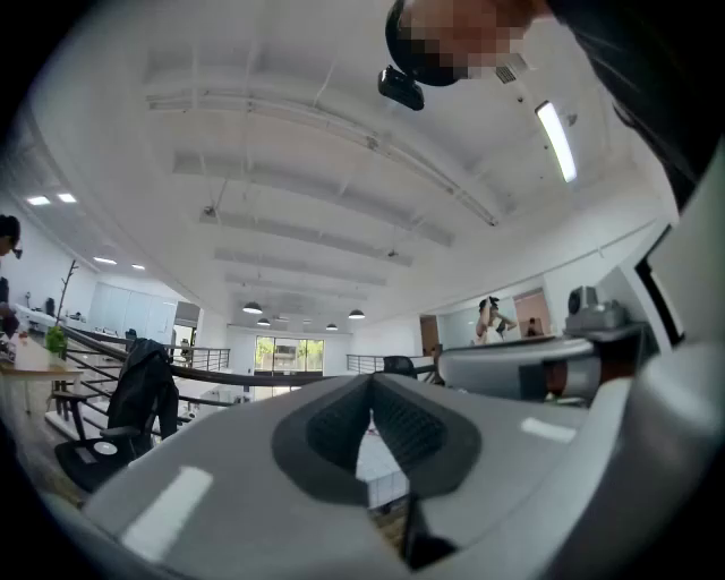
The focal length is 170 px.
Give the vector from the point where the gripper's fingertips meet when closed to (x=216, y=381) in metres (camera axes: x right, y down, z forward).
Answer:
(-1.092, 0.607, 0.805)

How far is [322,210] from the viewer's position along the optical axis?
2.859 meters

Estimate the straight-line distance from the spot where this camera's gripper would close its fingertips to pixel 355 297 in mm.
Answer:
5714

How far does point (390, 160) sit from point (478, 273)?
2565 millimetres

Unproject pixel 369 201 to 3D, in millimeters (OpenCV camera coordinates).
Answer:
(56, -1523, 2717)

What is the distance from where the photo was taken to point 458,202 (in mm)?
2390

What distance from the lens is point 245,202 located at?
2.357 meters

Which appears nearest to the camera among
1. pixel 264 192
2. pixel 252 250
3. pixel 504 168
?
pixel 504 168

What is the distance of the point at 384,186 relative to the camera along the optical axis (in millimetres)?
2403

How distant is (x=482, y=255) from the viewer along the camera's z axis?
9.795ft

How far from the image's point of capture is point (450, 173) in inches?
77.32

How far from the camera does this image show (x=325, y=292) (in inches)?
214.63

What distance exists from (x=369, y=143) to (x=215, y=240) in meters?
3.825

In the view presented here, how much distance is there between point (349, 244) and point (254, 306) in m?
2.697

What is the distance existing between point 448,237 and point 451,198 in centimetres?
121.6

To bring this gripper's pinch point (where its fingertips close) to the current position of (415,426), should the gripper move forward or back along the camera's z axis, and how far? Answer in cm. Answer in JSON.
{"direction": "back", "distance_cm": 4.5}

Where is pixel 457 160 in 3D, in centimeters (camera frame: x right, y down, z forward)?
(118.0, -170.0, 175.8)

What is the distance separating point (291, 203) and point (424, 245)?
2.913 m

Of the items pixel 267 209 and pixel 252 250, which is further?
pixel 252 250

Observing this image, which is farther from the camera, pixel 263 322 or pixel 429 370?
pixel 263 322

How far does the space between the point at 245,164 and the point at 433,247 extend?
3.955 metres

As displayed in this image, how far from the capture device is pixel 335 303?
6.086m

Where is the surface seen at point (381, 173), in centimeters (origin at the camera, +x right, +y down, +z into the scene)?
(21.0, -167.8, 217.7)

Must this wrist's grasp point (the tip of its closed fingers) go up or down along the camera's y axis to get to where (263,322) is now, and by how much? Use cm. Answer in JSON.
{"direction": "down", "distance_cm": 103.4}

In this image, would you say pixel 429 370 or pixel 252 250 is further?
pixel 252 250

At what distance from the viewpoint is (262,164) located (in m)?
1.874

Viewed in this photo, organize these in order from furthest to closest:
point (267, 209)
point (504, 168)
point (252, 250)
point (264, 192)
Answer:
point (252, 250) > point (267, 209) > point (264, 192) > point (504, 168)
